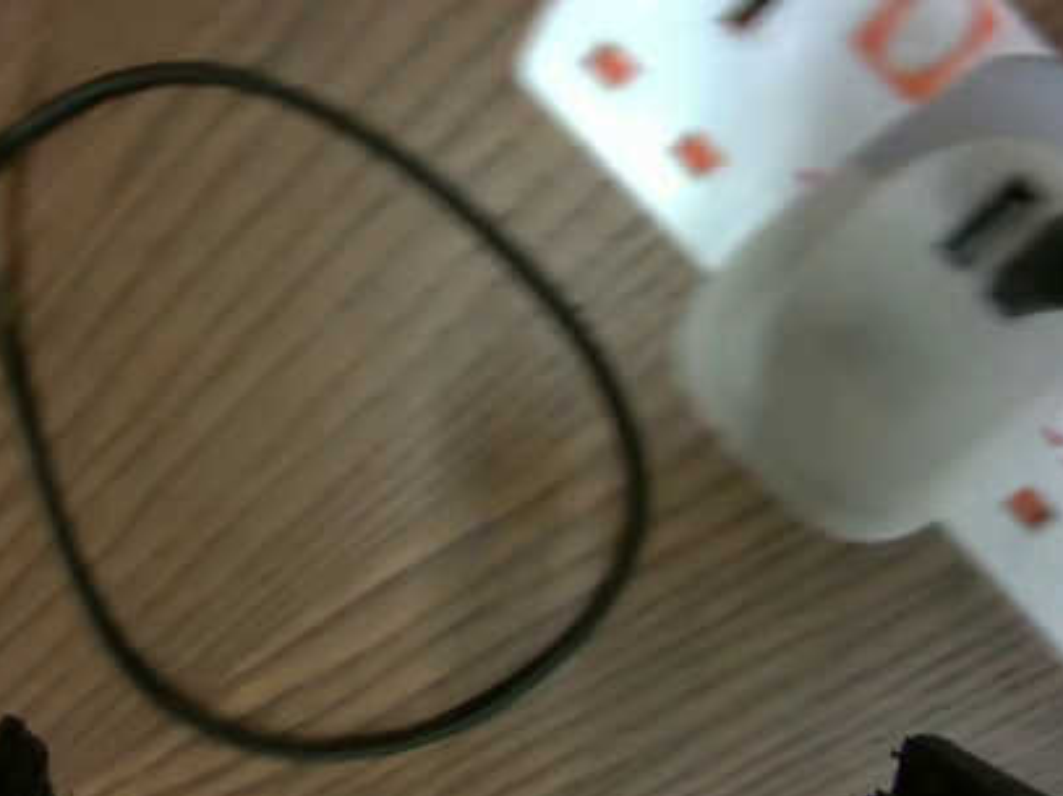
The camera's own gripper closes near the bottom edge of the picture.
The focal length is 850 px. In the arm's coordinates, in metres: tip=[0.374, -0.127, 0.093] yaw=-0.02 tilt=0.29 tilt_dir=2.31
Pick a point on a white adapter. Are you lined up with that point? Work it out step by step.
White adapter: pixel (860, 366)
Where the gripper would land: (578, 522)
Offset right in the image ~ 0.045 m
Offset up in the image ~ 0.043 m
Image right, in the arm's axes = (cos(yaw), sin(yaw)) = (cos(-0.02), sin(-0.02)) = (1.000, -0.020)
Image up, in the arm's axes = (-sin(yaw), cos(yaw)) = (0.020, 1.000)
Move = offset right * image right + offset up * image up = 0.045 * (1.000, -0.020) + 0.043 * (0.020, 1.000) = (0.046, 0.042) m
Target = tip + move = (0.374, -0.127) + (0.046, 0.042) = (0.420, -0.085) m
Distance to move = sqrt(0.046**2 + 0.042**2) = 0.062 m
Lined up (within 0.02 m)? 0.062 >= 0.02, so no
